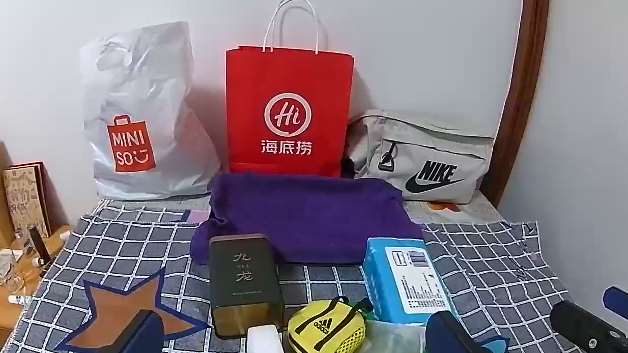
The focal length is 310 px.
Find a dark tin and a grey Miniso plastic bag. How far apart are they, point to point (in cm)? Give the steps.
Dark tin: at (245, 283), depth ≈ 33.7 cm
Grey Miniso plastic bag: at (143, 120), depth ≈ 43.8 cm
Difference across the image ≈ 29.6 cm
Depth difference = 43.8 - 33.7 = 10.1 cm
Total distance = sqrt(difference across the image^2 + depth difference^2) = sqrt(29.6^2 + 10.1^2) = 31.3 cm
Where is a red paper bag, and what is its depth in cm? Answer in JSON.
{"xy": [291, 110], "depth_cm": 53.9}
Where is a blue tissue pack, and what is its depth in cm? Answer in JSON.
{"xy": [403, 277], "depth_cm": 36.9}
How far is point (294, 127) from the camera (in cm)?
56.0
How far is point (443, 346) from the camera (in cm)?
9.0
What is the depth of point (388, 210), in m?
0.56
